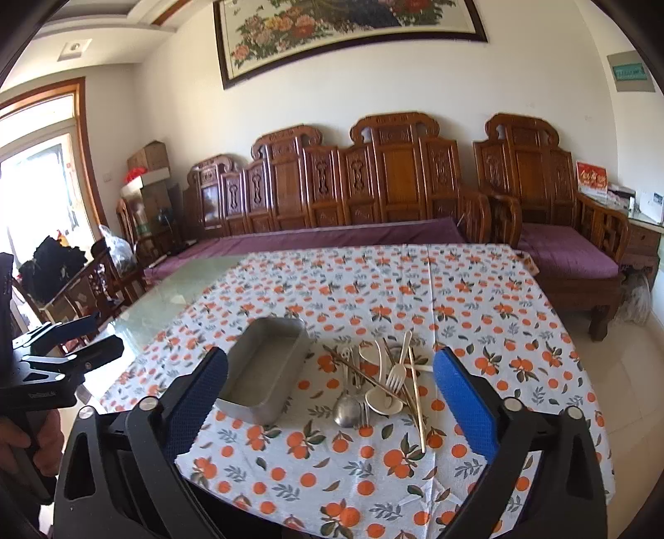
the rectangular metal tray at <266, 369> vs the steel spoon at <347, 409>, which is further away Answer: rectangular metal tray
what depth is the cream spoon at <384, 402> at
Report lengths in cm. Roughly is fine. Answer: 33
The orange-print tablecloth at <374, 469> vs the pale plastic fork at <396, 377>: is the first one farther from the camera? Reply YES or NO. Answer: NO
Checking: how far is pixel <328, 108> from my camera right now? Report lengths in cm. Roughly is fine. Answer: 132
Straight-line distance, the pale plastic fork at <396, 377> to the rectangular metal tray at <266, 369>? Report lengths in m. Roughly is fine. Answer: 0.24
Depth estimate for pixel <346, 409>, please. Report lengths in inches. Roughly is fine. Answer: 14
